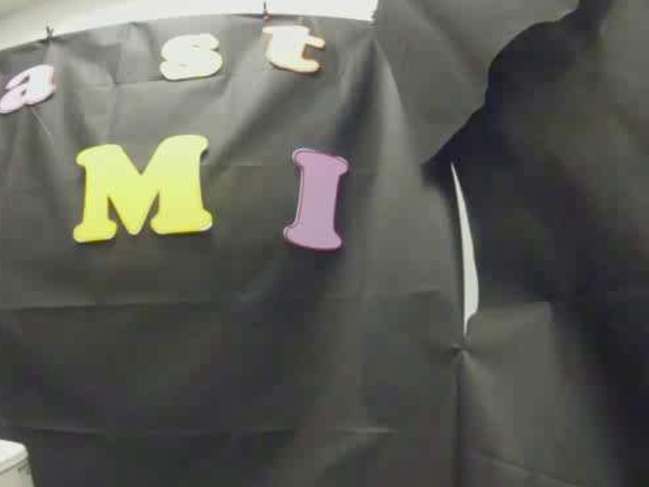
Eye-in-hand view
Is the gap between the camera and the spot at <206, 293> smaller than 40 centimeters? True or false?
false

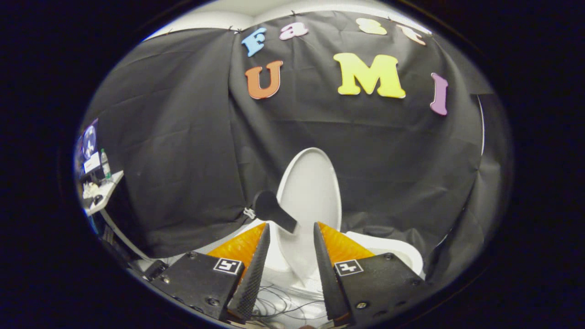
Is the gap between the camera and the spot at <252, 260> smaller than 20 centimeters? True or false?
true

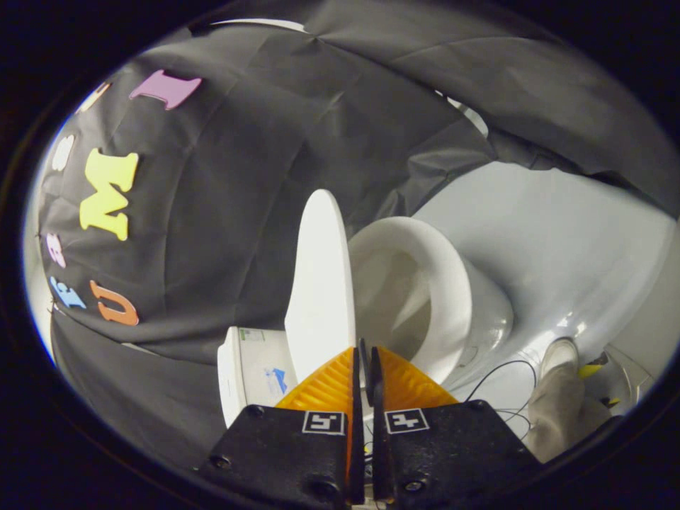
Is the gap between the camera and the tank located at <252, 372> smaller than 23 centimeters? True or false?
false

